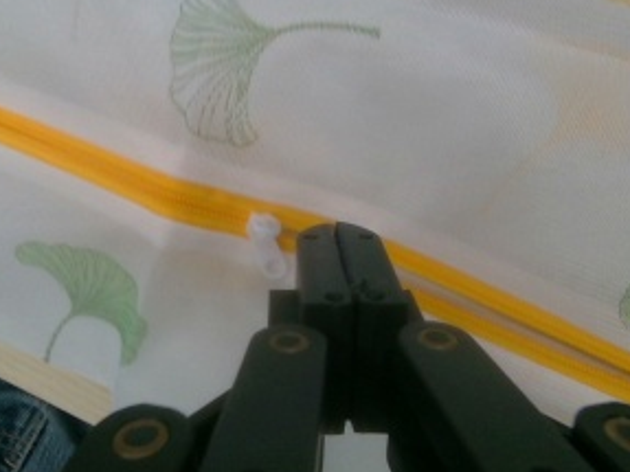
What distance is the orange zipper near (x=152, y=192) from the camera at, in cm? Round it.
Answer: 15 cm
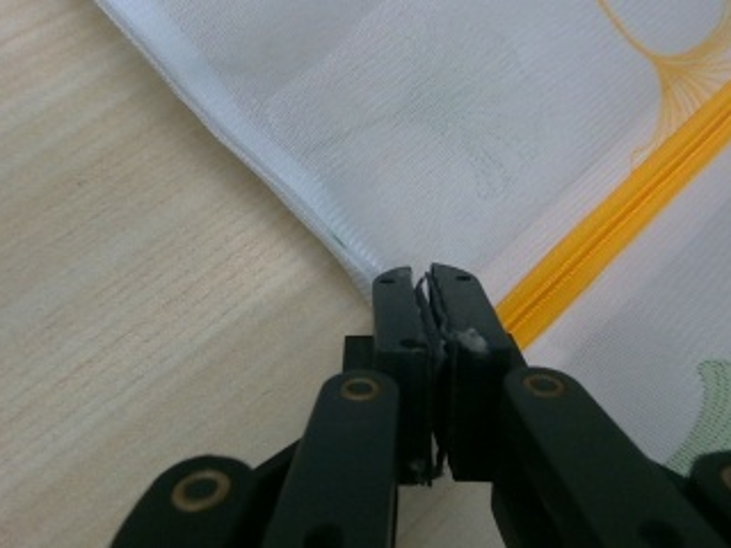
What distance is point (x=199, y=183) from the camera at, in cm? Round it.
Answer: 12 cm
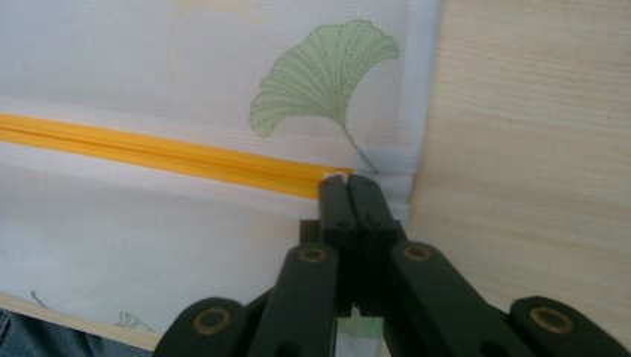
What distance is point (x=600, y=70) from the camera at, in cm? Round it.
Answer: 12 cm
